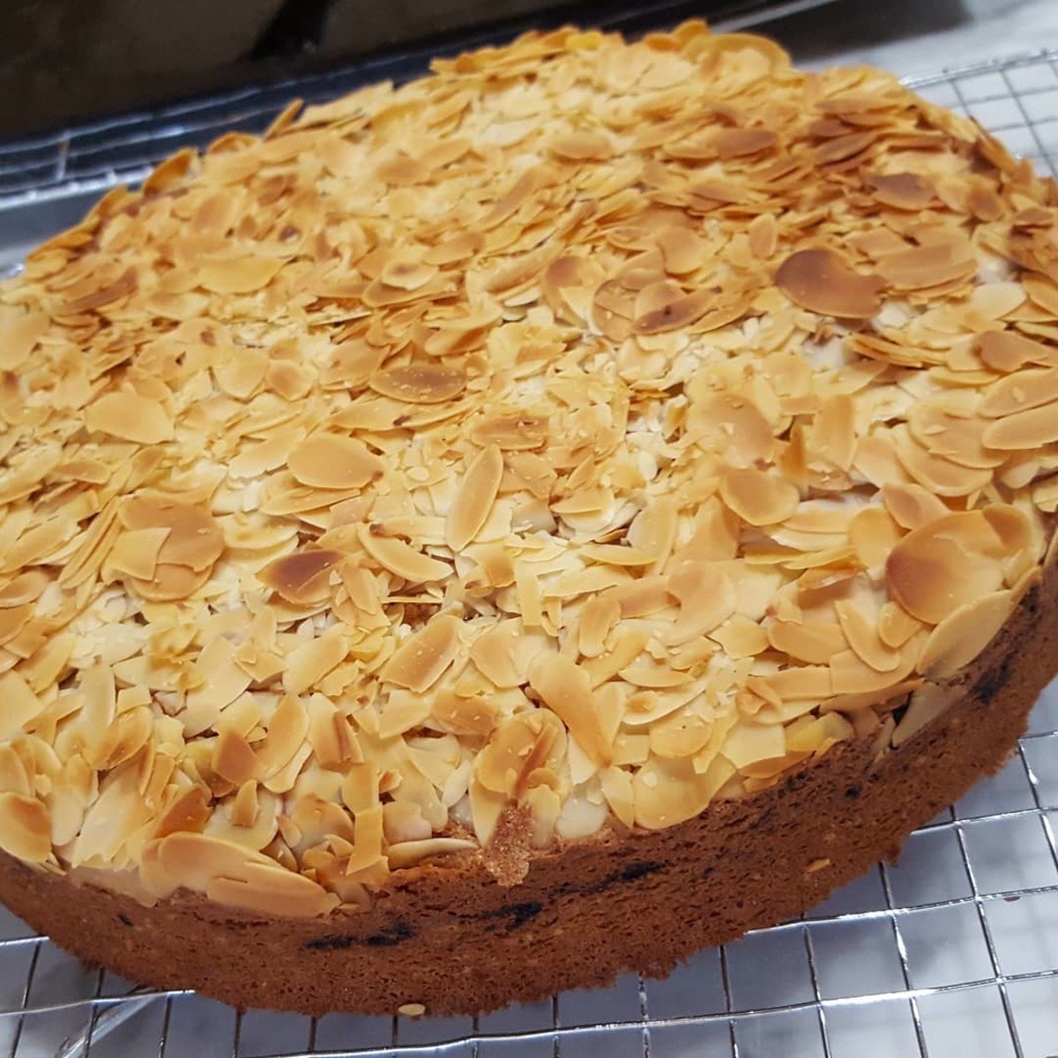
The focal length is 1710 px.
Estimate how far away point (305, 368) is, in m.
0.349
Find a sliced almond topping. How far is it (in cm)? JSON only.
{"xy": [829, 286], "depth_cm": 33.3}
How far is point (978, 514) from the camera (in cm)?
29.5
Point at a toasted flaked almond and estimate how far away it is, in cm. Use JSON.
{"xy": [942, 567], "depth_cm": 29.2}
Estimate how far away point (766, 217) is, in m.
0.350
